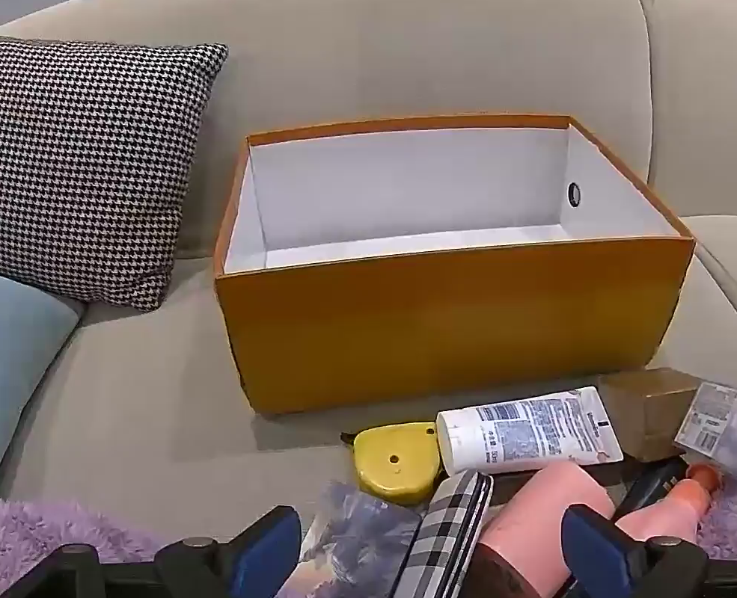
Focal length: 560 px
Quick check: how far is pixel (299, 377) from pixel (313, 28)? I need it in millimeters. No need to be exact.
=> 348 mm.
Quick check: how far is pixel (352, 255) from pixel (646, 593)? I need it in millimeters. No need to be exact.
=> 434 mm.
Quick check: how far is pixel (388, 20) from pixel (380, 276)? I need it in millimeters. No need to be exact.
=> 330 mm.
